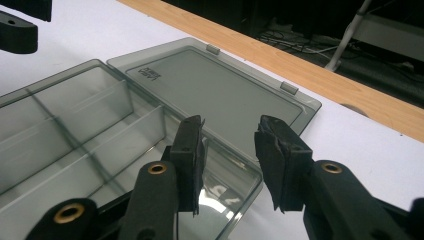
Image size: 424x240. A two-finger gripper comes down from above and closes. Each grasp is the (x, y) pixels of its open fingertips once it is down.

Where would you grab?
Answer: [[206, 62], [220, 45]]

